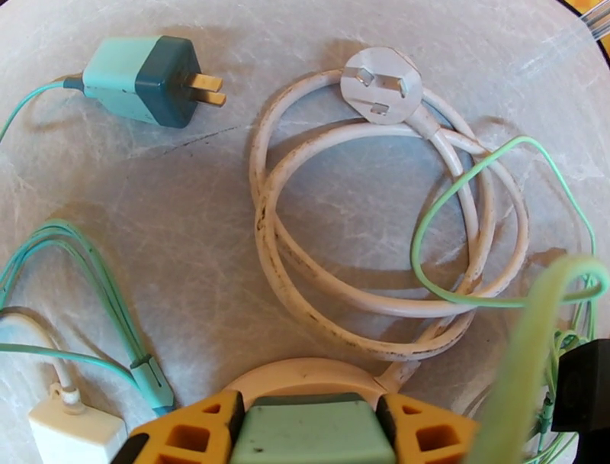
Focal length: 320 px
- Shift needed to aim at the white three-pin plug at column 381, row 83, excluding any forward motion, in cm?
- Move 3.4 cm to the right and 9.0 cm up to align with the white three-pin plug at column 381, row 83.
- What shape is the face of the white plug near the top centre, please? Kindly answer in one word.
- Round
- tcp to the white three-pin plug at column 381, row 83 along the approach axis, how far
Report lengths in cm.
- It's 9.9 cm.
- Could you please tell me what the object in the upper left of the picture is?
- It is a teal charger with two metal prongs and a thin cable.
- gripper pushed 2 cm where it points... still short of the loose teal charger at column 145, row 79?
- yes
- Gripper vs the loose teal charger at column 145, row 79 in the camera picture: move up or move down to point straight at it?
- Direction: up.
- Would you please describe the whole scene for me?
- Several cables and plugs lie on a pale grey, marbled surface, including a coiled off-white cord in the middle and thinner green and teal cables at the sides. Orange and black gripper parts reach in from the bottom edge, with a pale green block between them.
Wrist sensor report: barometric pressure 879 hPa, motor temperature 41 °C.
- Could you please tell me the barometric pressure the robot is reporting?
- The reported barometric pressure is 879 hPa.
